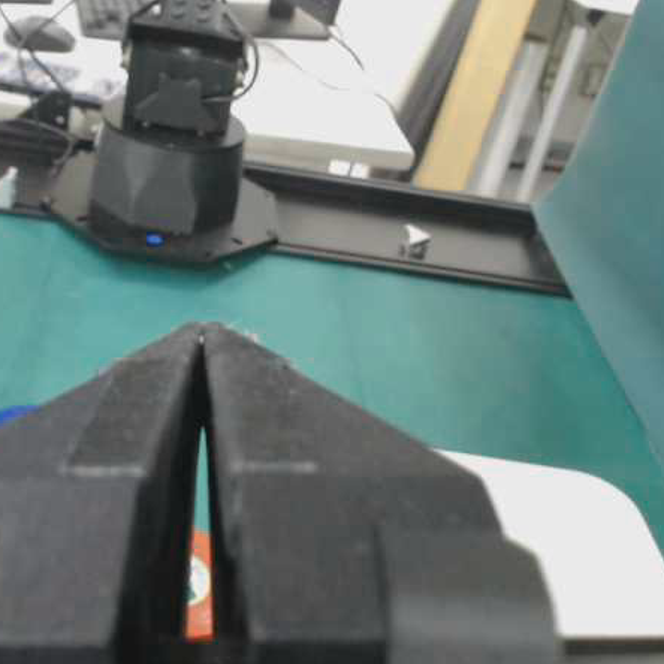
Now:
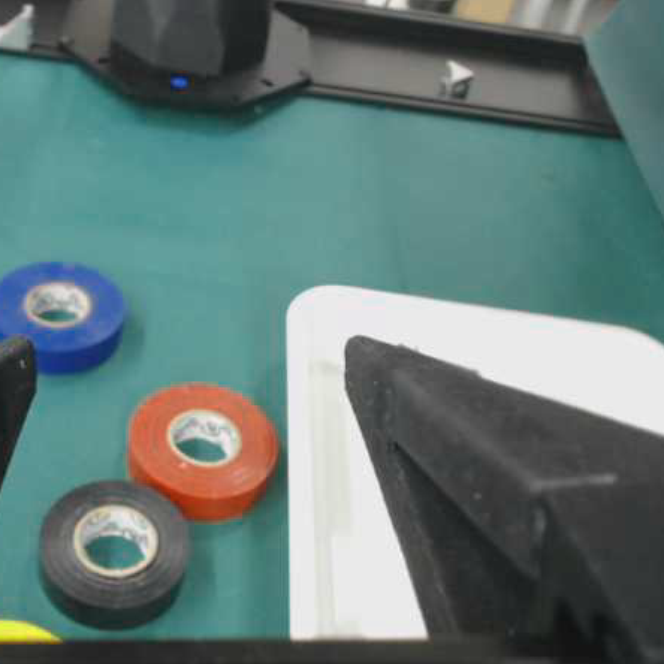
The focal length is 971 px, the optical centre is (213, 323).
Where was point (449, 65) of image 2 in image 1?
[407, 228]
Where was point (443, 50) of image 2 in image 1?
[402, 215]
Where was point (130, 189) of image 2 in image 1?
[106, 338]
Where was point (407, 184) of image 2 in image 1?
[370, 337]
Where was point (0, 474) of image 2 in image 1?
on the gripper
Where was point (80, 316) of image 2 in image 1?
hidden
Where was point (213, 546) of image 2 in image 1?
out of view
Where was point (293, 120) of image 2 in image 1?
[262, 276]
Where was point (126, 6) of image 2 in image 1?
[104, 170]
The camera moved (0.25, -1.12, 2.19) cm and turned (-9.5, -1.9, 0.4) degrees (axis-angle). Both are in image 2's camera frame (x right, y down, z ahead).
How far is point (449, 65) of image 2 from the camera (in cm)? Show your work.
Match in image 1: (407, 228)
Lens distortion: small
Corrected for the turn = (407, 228) rotated by (9.5, 1.9, -0.4) degrees = (446, 58)
Shift in y = 58 - 65 = -7 px, too small to triangulate
Depth by eye ≈ 79.8 cm
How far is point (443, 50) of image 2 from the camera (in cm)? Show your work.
Match in image 1: (402, 215)
Lens distortion: small
Corrected for the turn = (402, 215) rotated by (9.5, 1.9, -0.4) degrees = (441, 44)
Shift in y = 44 - 50 = -6 px, too small to triangulate
Depth by eye ≈ 86.0 cm
